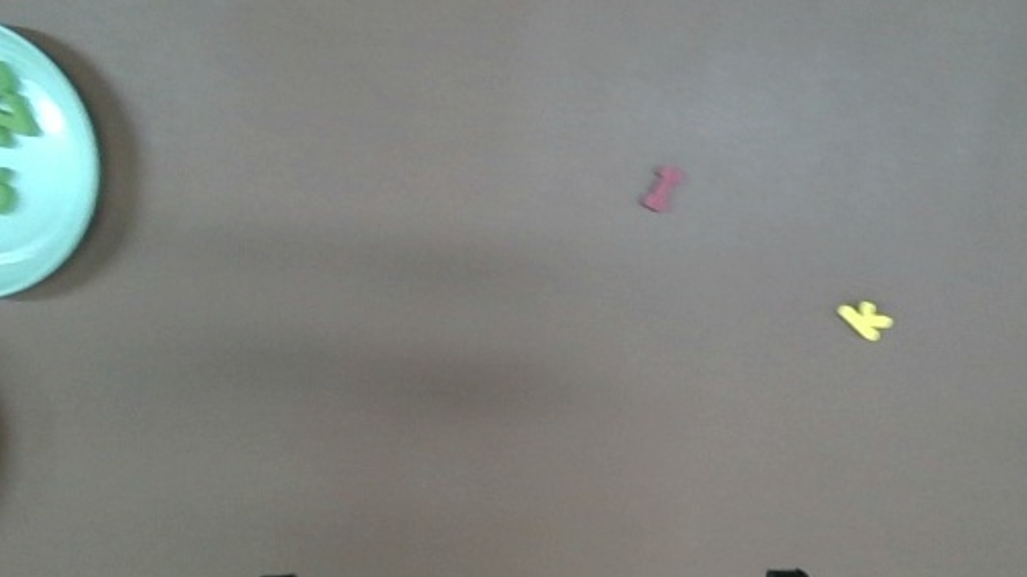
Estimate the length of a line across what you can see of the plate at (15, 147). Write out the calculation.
Physical size ≈ 17.9 cm
Opposite edges: (15, 33), (15, 292)
Apparent size = 292 − 33 = 259 px
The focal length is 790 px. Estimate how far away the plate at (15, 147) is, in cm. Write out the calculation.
Depth = focal length × physical size / apparent size = 790 × 17.9 / 259 = 54.6 cm
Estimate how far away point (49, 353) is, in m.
0.590
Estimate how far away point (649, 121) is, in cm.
56.0
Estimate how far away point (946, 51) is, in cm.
55.1
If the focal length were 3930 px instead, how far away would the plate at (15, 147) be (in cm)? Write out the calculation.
Depth = focal length × physical size / apparent size = 3930 × 17.9 / 259 = 271.6 cm
